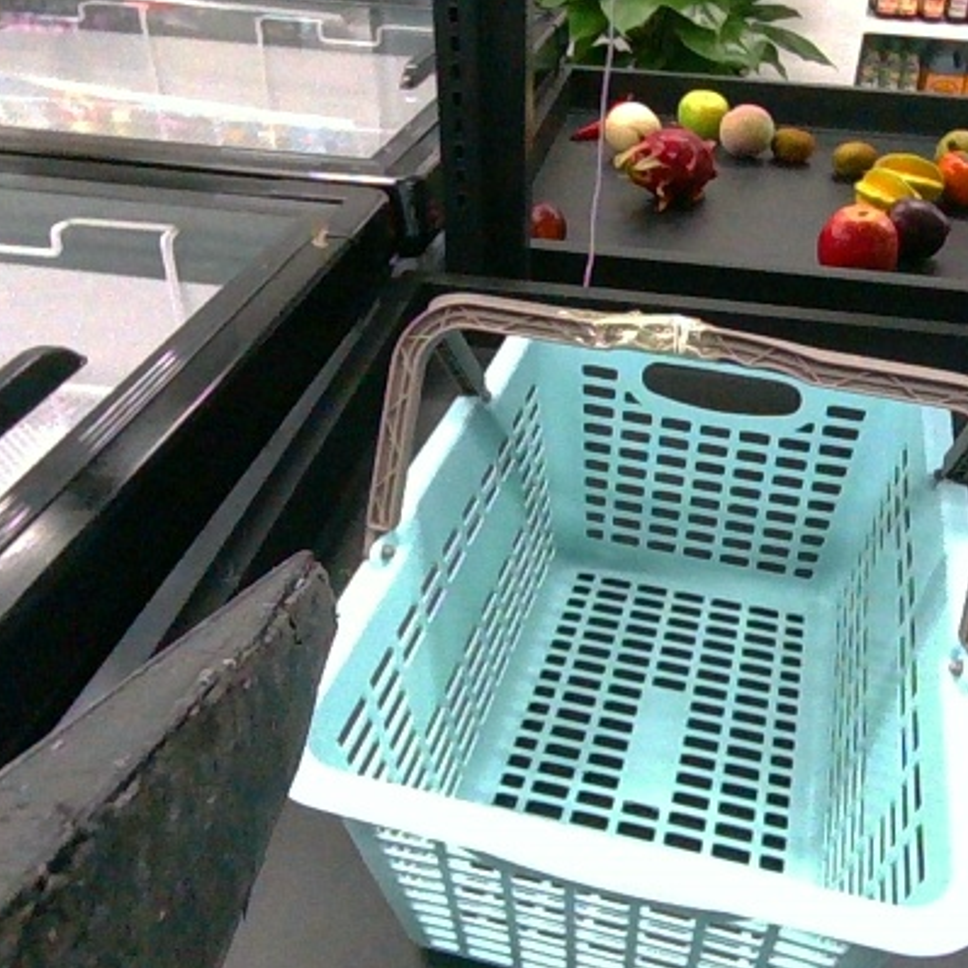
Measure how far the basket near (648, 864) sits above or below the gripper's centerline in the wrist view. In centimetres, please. 24.2 centimetres down
